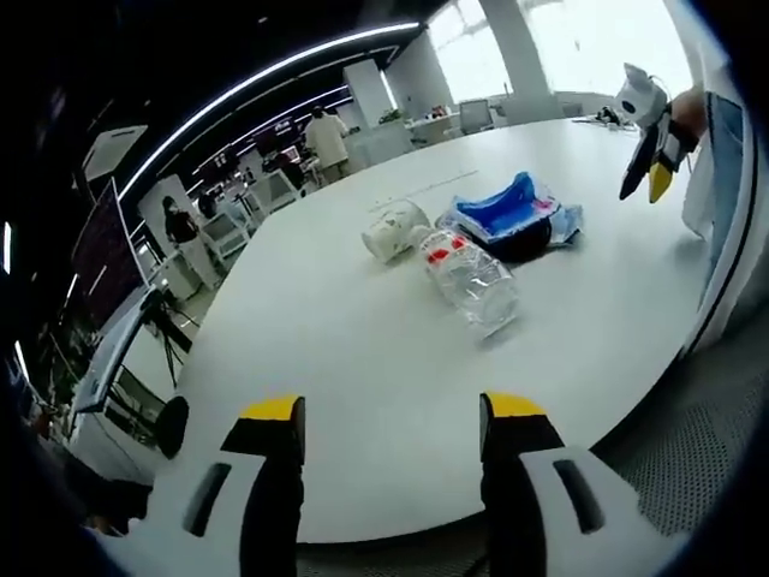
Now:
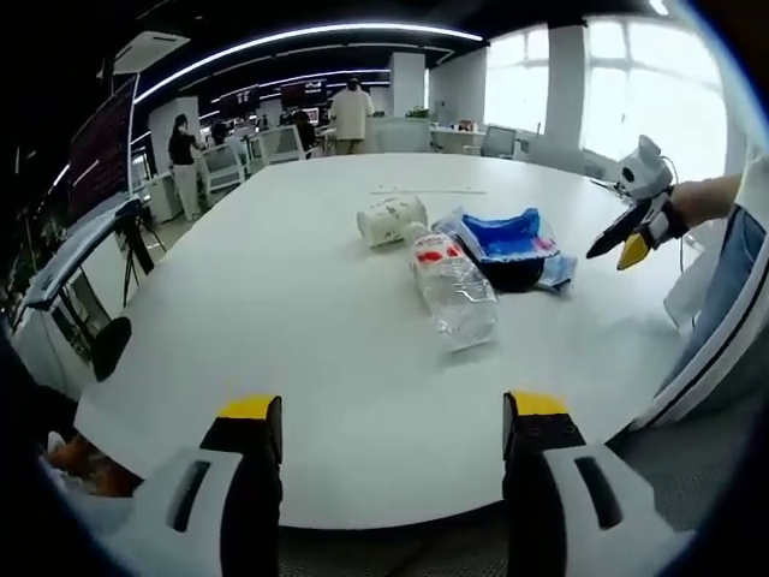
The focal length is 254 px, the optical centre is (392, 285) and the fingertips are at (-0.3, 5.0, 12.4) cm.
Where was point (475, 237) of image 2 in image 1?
[475, 221]
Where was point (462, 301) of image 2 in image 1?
[479, 288]
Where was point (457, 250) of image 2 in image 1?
[461, 240]
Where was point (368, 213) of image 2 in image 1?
[371, 233]
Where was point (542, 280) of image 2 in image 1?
[553, 239]
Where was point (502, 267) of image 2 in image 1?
[511, 241]
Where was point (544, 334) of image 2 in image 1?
[569, 292]
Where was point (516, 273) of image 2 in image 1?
[525, 242]
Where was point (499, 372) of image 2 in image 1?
[533, 344]
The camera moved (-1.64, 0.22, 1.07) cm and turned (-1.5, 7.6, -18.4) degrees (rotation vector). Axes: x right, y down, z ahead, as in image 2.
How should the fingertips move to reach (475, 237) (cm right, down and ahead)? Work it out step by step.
Match in image 1: (475, 221)
Lens distortion: too large to triangulate
Depth by eye ≈ 28.1 cm
Right of the camera ≈ 9.7 cm
Down from the camera ≈ -5.6 cm
From the fingertips = (right, down, depth) - fingertips = (9.7, -5.6, 28.1) - (-0.3, 5.0, 12.4) = (10.0, -10.6, 15.7) cm
Between the fingers? no
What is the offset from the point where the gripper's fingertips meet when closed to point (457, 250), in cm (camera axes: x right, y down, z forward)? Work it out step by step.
Match in image 1: (461, 240)
Lens distortion: small
Corrected for the turn = (461, 240) rotated by (1.5, -7.6, 18.4) degrees = (438, 253)
Shift in x = 438 - 457 = -19 px
Pixels from centre = 438 - 392 = 46 px
Depth = (focal length · move right - pixels from centre · move ahead) / shift = (254 · (-1.64) - 46 · 1.07) / (-19) = (-416.56 - 49.22) / (-19) = -465.78 / (-19) = 24.5 cm
Right of the camera ≈ 6.4 cm
Down from the camera ≈ -3.5 cm
From the fingertips = (right, down, depth) - fingertips = (6.4, -3.5, 24.5) - (-0.3, 5.0, 12.4) = (6.7, -8.5, 12.1) cm
Between the fingers? no
